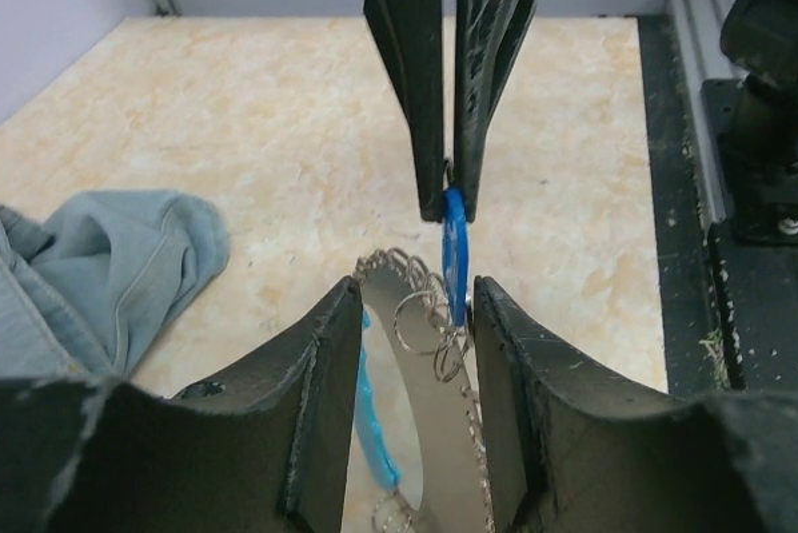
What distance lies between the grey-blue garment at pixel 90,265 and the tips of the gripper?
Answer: Looks like 34.6 centimetres.
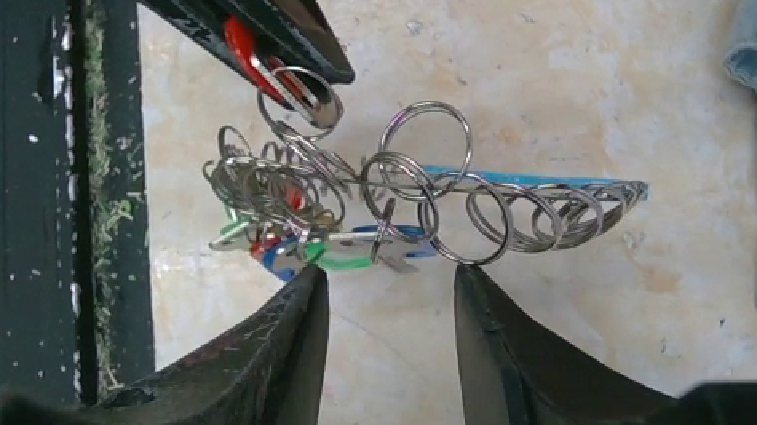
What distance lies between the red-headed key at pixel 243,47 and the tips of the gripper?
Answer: Looks like 6.3 centimetres.
